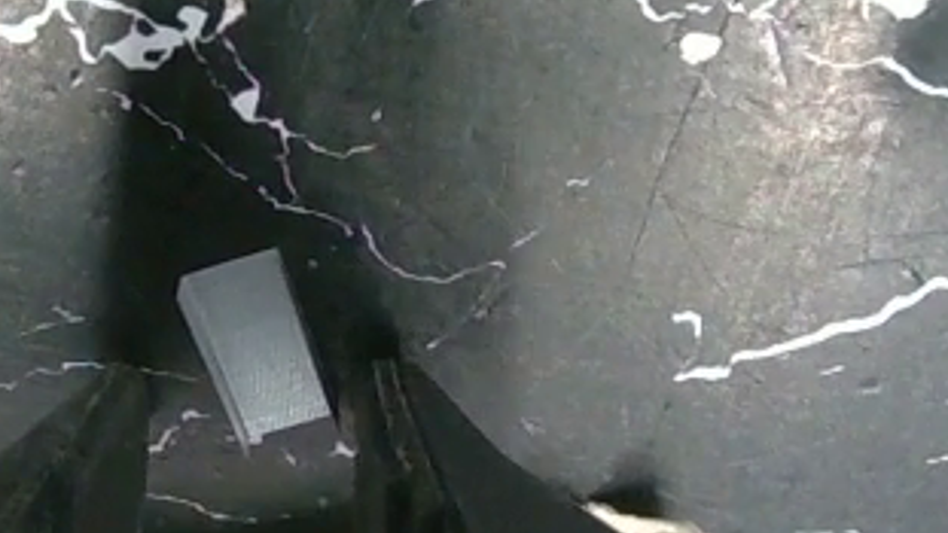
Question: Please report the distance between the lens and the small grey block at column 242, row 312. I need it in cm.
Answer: 14.8

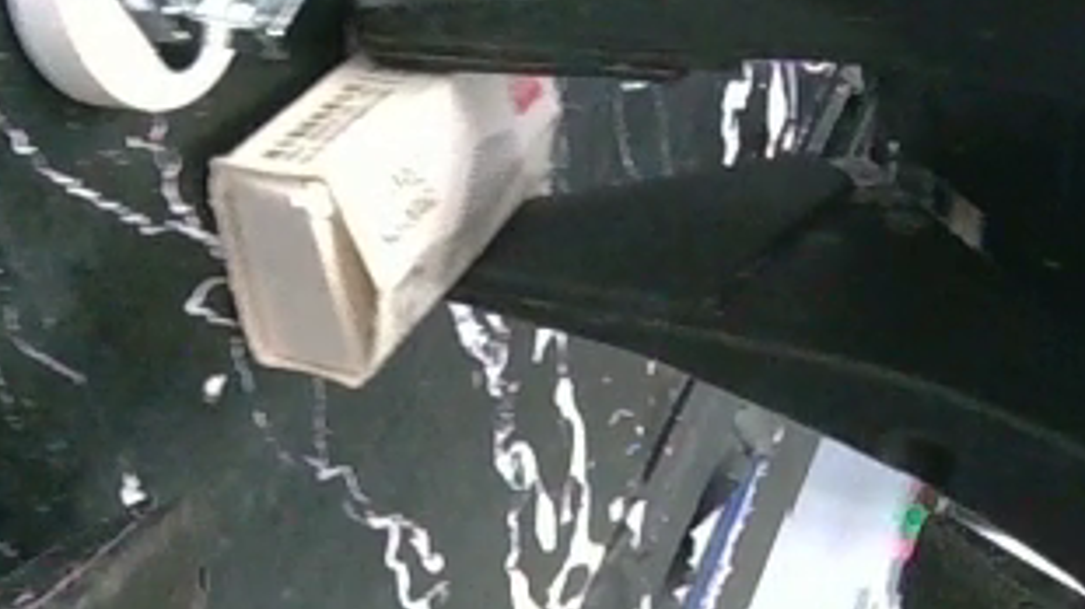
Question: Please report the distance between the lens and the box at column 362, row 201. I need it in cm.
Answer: 15.9

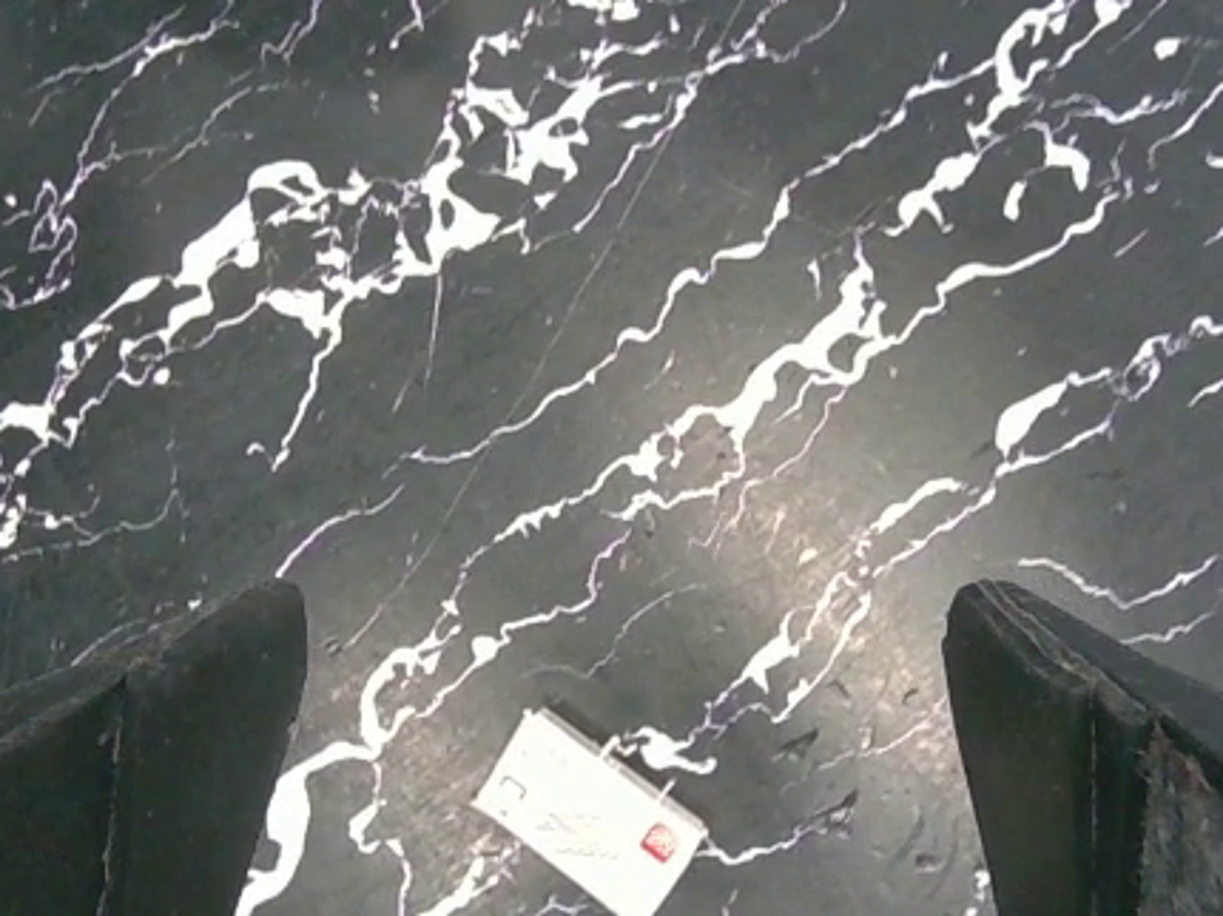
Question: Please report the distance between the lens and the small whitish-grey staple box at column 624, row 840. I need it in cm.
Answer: 28.7

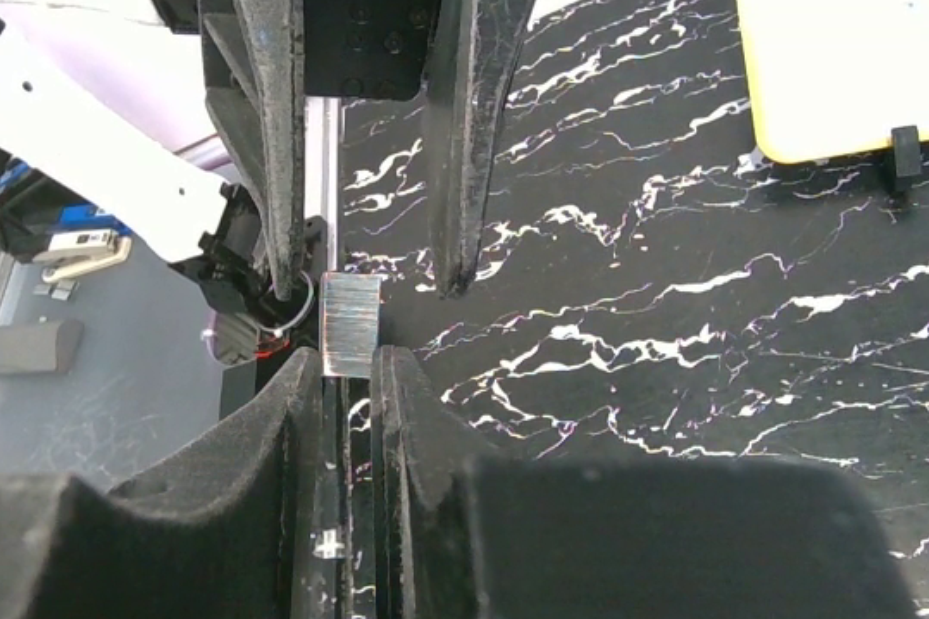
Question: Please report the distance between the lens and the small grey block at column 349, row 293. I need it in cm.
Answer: 14.7

